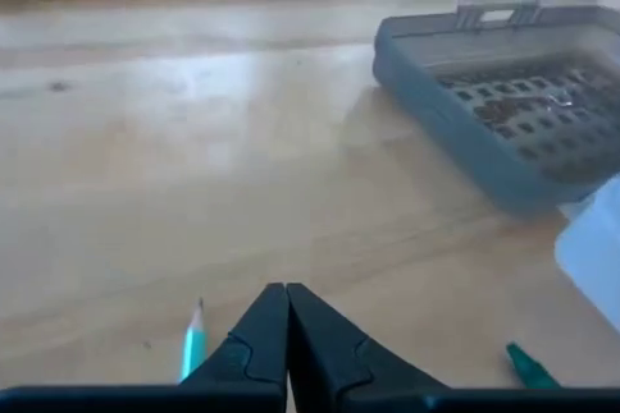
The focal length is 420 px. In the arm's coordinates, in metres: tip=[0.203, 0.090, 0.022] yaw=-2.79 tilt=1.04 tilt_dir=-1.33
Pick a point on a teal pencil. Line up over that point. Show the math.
Teal pencil: at (191, 348)
Going straight down, the gripper lands at: (262, 356)
Error right in the image ≈ -0.023 m
Error up in the image ≈ 0.000 m
Image right, in the arm's axes = (cos(yaw), sin(yaw)) = (cos(-2.79), sin(-2.79)) = (-0.939, -0.344)
Image up, in the arm's axes = (-sin(yaw), cos(yaw)) = (0.344, -0.939)
Move = error right · image right + error up · image up = -0.023 · (-0.939, -0.344) + 0.000 · (0.344, -0.939) = (0.022, 0.008) m
Goal = tip + move = (0.203, 0.090) + (0.022, 0.008) = (0.225, 0.098) m
Length of the move = √(0.022² + 0.008²) = 0.023 m
Lined up before the move (within 0.02 m)? 0.023 ≥ 0.02, so no
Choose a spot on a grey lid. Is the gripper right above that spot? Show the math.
Grey lid: at (511, 96)
Going straight down, the gripper lands at: (262, 356)
Error right in the image ≈ 0.160 m
Error up in the image ≈ 0.175 m
Image right, in the arm's axes = (cos(yaw), sin(yaw)) = (cos(-2.79), sin(-2.79)) = (-0.939, -0.344)
Image up, in the arm's axes = (-sin(yaw), cos(yaw)) = (0.344, -0.939)
Move = error right · image right + error up · image up = 0.160 · (-0.939, -0.344) + 0.175 · (0.344, -0.939) = (-0.090, -0.219) m
Goal = tip + move = (0.203, 0.090) + (-0.090, -0.219) = (0.113, -0.129) m
Length of the move = √((-0.090)² + (-0.219)²) = 0.237 m
Lined up (within 0.02 m)? 0.237 ≥ 0.02, so no
